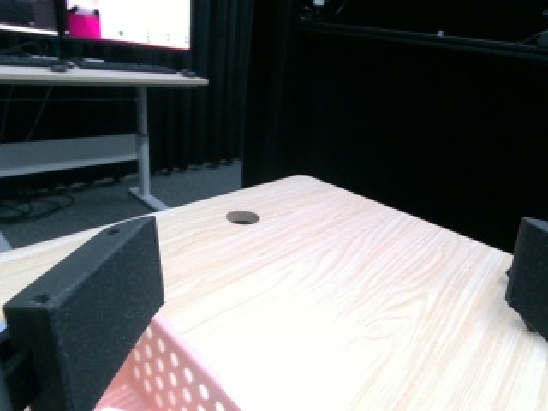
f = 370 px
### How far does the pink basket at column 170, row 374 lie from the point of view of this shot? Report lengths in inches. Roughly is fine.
Approx. 9 inches

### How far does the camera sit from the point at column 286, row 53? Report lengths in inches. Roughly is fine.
Approx. 65 inches

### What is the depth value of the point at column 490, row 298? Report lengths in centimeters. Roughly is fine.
Approx. 44 centimeters

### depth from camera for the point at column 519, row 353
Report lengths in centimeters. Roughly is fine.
Approx. 35 centimeters

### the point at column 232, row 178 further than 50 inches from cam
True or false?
True

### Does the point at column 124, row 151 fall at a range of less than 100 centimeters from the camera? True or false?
False

